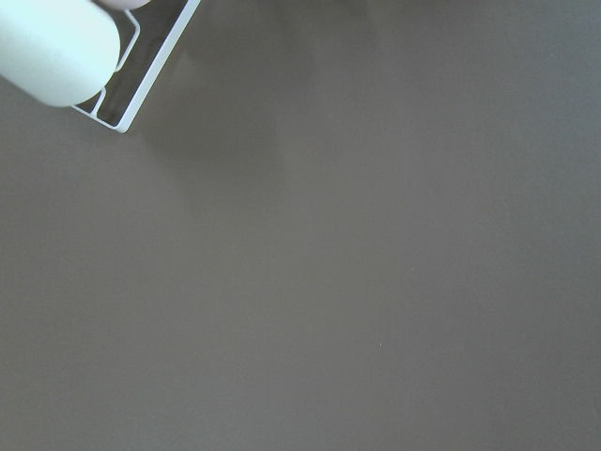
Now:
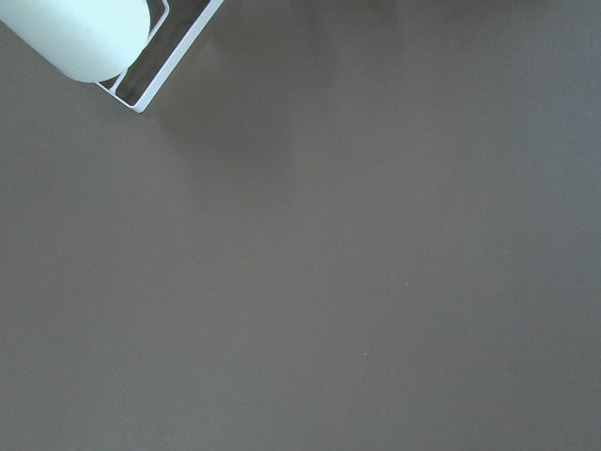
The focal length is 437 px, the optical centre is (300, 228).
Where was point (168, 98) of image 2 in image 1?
[149, 115]
